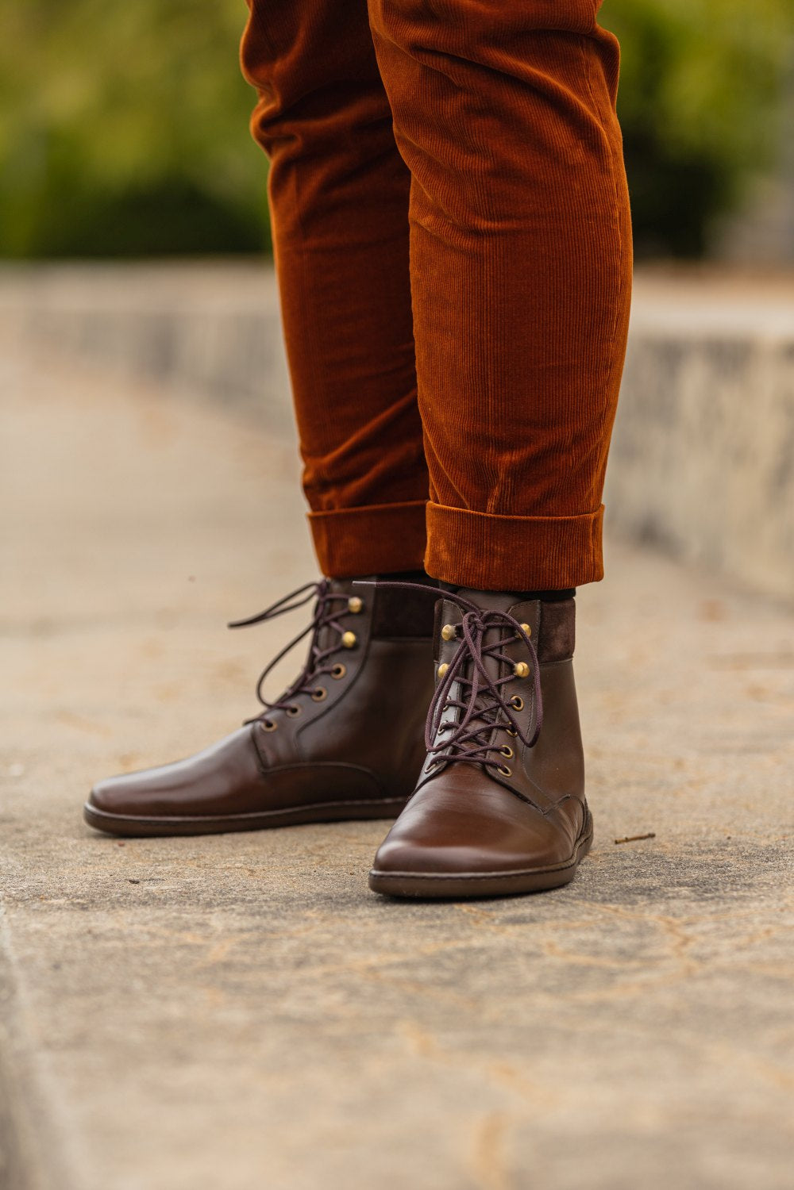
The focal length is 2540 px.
Along the camera's viewing axis, the boot sole @ (238, 820) is 1.8m out.
Along the camera's viewing axis, the rolled-up trouser cuff @ (513, 550) is 1.7m out.
Of the two, the brown leather boot @ (304, 730) and the spot at pixel (517, 913), the one nearest the camera is the spot at pixel (517, 913).
From where the picture was taken, the shoelace bow @ (479, 687) is about 1.7m away.
In terms of distance to the camera, between the spot at pixel (592, 959) and the spot at pixel (368, 819) the larger belongs to the spot at pixel (368, 819).
